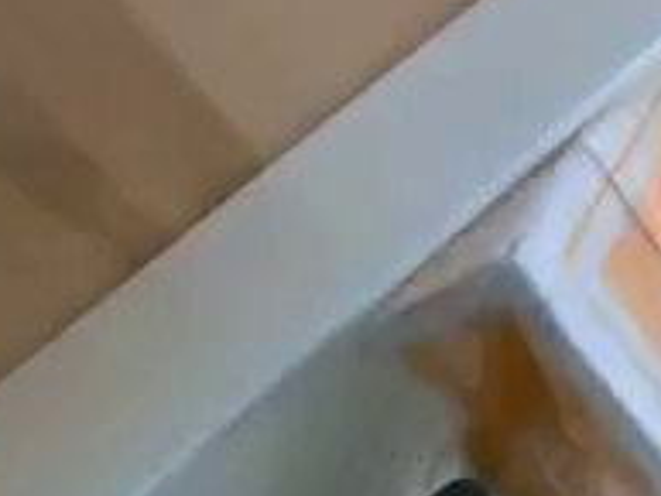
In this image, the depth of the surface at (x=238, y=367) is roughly 4.0 inches.
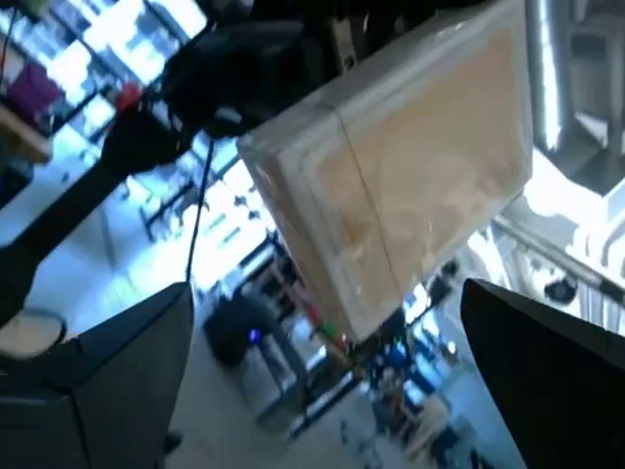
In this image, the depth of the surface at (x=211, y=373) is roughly 138.5 inches.
